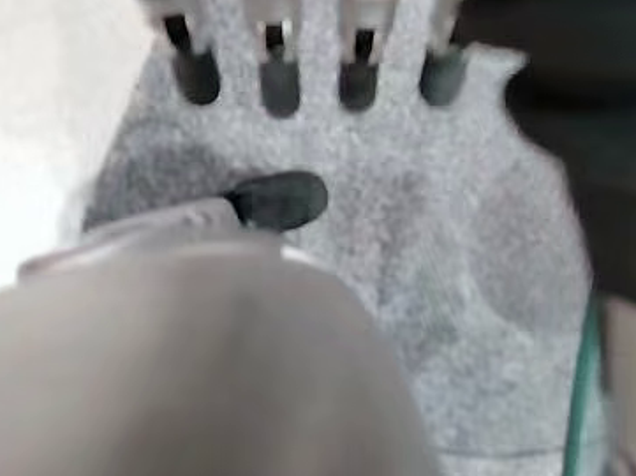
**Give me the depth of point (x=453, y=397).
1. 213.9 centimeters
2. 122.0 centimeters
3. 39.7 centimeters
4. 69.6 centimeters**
4. 69.6 centimeters

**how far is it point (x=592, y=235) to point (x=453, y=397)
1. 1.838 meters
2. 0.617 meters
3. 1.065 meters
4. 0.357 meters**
2. 0.617 meters

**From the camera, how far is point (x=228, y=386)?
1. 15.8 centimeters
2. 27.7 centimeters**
1. 15.8 centimeters

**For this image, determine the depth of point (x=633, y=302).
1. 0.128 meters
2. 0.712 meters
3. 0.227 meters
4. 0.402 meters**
1. 0.128 meters

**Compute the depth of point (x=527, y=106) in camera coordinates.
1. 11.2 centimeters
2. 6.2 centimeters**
1. 11.2 centimeters

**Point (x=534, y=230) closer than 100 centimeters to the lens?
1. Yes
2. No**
1. Yes

